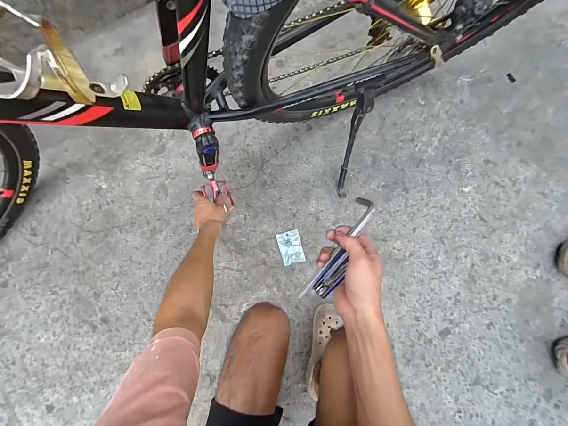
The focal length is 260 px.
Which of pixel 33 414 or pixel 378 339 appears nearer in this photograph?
pixel 378 339

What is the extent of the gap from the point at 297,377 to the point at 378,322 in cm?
57.1

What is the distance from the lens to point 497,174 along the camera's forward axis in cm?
83.3

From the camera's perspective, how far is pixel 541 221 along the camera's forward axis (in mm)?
806

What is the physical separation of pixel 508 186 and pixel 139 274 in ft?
3.806

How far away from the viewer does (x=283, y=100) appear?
1.626 feet

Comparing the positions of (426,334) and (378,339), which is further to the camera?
(426,334)

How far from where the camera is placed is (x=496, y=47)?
0.842 m

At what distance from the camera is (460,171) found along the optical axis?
82.9 centimetres

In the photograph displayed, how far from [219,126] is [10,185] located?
577 millimetres

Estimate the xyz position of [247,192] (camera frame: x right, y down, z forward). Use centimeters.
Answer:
(-11.1, -6.2, 81.5)

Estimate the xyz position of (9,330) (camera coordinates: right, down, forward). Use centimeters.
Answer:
(-80.4, 34.3, 77.7)

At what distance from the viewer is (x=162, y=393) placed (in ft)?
0.833

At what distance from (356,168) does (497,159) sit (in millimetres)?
445

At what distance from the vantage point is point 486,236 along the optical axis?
80.8 cm

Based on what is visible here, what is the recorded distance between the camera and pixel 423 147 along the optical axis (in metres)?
0.828

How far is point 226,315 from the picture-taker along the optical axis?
785 mm

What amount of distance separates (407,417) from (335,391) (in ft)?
0.319

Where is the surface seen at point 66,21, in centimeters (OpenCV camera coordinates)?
(-65.7, -57.6, 79.8)

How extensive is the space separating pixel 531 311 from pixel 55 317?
141.8 cm
